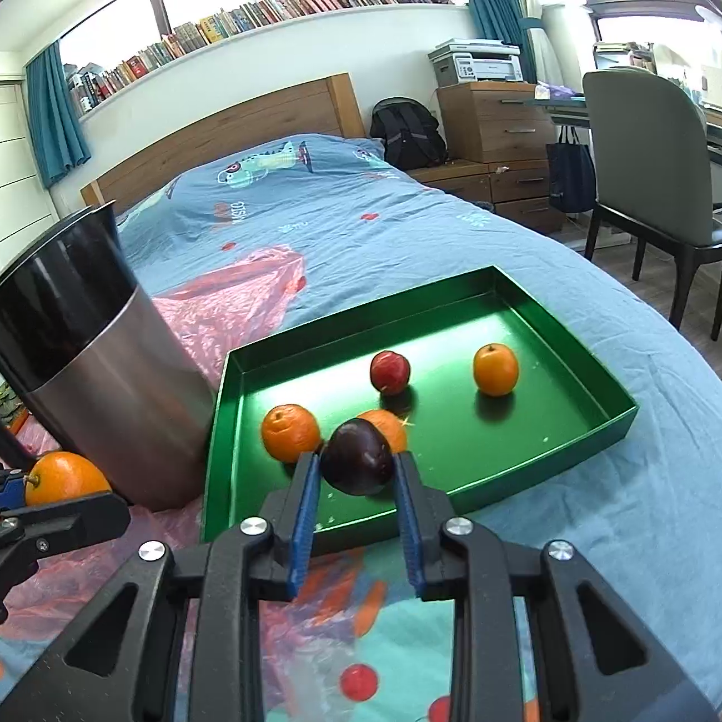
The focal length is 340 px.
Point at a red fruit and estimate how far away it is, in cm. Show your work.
Position in the image: (391, 369)
Endpoints: (390, 351), (390, 395)
Apparent size = 395 - 351 = 44 px
True size ≈ 3.4 cm
Distance from the camera = focal length * true size / apparent size = 340 * 3.4 / 44 = 26.3 cm
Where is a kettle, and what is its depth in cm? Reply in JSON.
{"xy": [66, 324], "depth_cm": 15.3}
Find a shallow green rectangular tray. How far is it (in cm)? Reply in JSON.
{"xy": [477, 447], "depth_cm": 22.1}
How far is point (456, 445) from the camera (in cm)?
22.7
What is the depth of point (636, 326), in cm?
24.1
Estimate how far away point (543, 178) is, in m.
1.339
